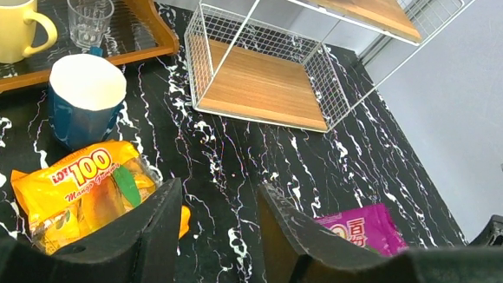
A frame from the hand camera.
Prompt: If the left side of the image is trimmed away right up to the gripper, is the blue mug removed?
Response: Yes

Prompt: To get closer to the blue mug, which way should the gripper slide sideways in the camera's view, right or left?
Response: Left

